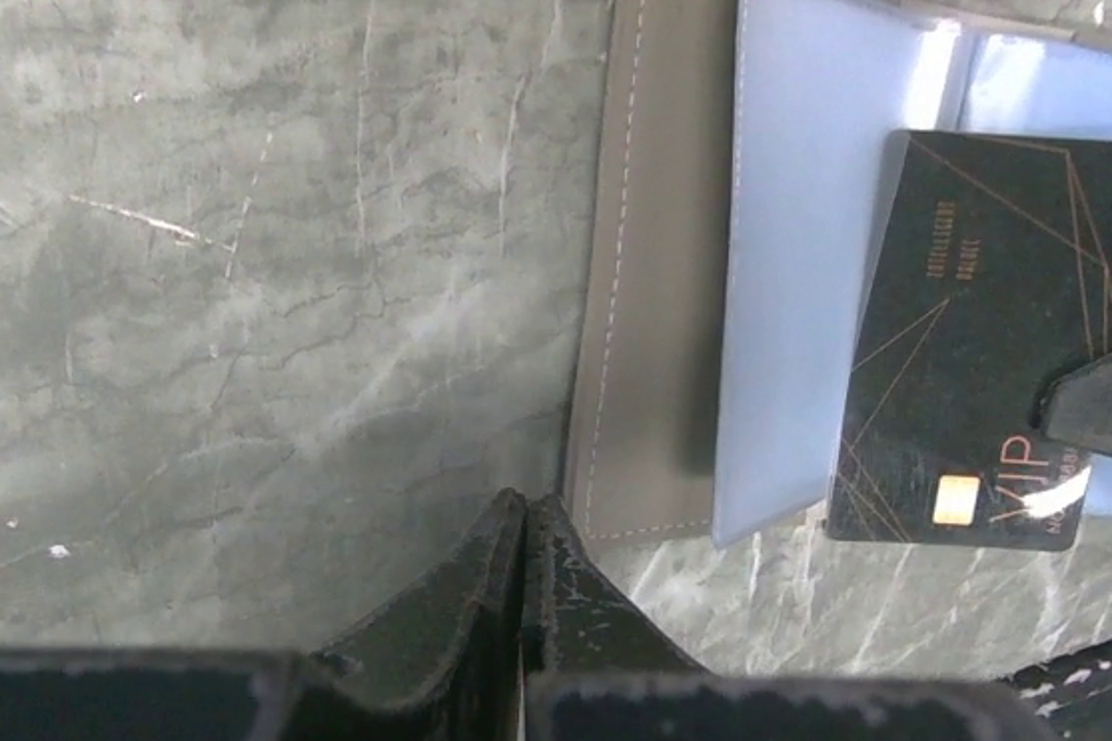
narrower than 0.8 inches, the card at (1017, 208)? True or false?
false
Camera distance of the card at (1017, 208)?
6.5 inches
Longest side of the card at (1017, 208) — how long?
3.3 inches
